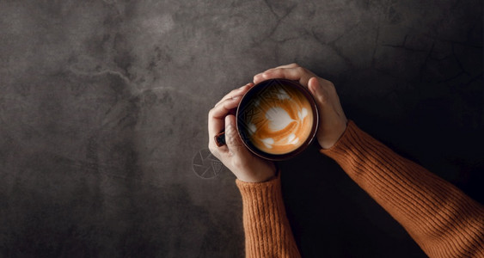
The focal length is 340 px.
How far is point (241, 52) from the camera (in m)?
0.505
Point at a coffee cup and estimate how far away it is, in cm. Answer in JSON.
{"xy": [276, 119], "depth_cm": 40.5}
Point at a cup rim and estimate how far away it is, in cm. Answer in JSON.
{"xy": [306, 140], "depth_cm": 36.3}
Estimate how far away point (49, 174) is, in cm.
51.1
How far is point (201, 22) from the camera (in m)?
0.507
